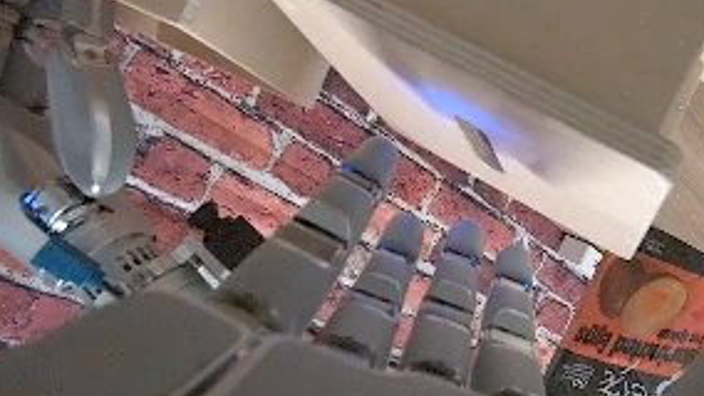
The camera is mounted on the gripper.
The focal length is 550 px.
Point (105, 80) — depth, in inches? 12.0in.
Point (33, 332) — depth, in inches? 30.9in.
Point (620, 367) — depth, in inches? 24.2in.
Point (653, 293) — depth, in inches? 24.1in.
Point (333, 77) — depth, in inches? 33.1in.
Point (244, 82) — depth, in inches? 31.9in.
